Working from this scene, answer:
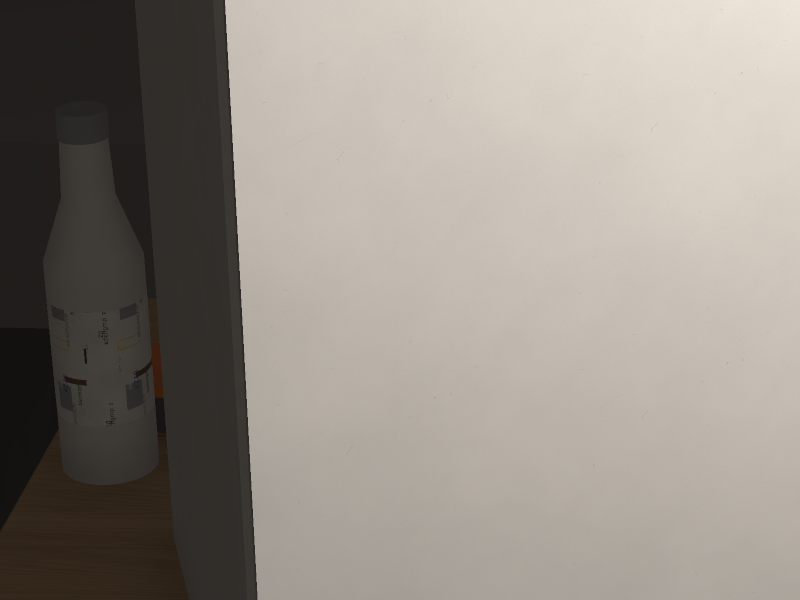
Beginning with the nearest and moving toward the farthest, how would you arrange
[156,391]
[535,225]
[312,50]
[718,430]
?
[312,50] → [535,225] → [718,430] → [156,391]

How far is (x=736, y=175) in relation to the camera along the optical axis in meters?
0.80

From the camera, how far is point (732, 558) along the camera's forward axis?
86.7 centimetres

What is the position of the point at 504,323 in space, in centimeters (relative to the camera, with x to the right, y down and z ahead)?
(4.1, 0.9, 79.8)

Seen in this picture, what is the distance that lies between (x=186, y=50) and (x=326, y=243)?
120 mm

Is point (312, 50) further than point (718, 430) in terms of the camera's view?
No

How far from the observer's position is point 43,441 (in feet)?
9.32

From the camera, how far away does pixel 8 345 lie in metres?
2.98

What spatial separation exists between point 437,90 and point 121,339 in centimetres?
49.5

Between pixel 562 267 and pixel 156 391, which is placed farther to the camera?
pixel 156 391

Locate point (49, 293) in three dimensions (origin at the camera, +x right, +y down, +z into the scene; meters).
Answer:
(-0.208, -0.004, 1.202)

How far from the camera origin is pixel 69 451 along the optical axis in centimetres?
123.8

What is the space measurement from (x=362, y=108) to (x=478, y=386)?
0.419 ft

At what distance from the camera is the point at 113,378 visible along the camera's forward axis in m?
1.21

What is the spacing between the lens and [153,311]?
4.858 ft

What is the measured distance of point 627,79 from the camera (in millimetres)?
770

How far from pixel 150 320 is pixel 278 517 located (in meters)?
0.67
